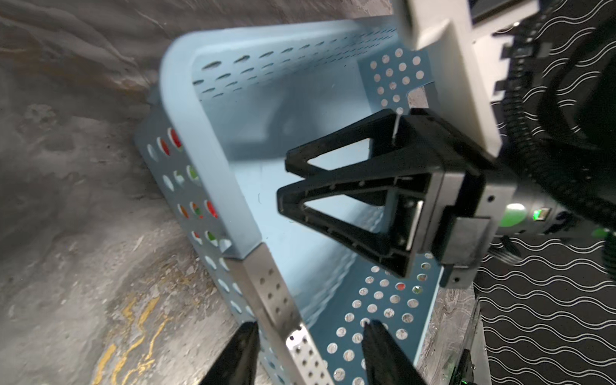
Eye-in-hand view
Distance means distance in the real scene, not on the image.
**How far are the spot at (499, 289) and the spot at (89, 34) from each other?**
906 mm

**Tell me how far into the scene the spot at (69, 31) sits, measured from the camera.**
122 mm

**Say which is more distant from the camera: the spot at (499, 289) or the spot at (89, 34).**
the spot at (499, 289)

